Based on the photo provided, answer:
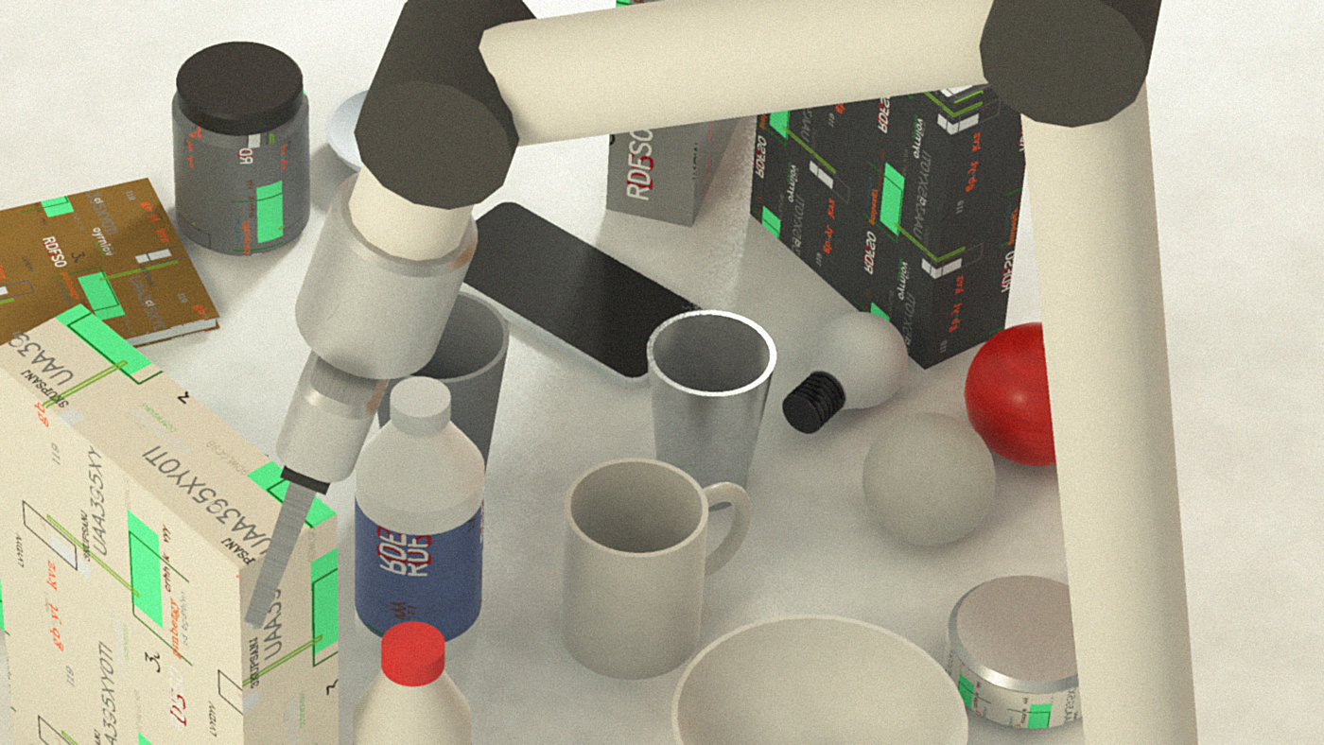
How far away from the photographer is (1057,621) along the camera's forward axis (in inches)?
88.77

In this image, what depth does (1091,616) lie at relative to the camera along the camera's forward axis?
5.887 ft

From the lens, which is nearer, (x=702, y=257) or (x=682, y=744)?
(x=682, y=744)

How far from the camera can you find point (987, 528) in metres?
2.355

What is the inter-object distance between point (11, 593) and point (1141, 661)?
0.603 m

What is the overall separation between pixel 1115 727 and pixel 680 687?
1.319 feet

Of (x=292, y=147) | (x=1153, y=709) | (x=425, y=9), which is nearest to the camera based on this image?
(x=425, y=9)

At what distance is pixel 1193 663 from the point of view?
90.00 inches

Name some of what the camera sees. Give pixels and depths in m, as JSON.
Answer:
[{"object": "cup", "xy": [709, 394], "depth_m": 2.286}, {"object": "bottle", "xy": [419, 522], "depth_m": 2.190}]

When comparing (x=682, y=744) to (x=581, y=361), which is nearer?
(x=682, y=744)

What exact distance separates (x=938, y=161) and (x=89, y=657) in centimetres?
55.9

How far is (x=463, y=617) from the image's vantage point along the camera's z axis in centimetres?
225.0

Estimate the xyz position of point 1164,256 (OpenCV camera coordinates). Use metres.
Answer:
(0.291, -0.067, 2.532)

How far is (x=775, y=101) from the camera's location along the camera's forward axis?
1646 millimetres

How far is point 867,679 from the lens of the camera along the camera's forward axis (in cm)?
223.4

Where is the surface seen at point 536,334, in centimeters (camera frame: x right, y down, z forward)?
(-7.0, -2.1, 245.1)

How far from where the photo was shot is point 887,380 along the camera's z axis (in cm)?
239.3

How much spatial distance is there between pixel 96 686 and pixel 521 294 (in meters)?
0.463
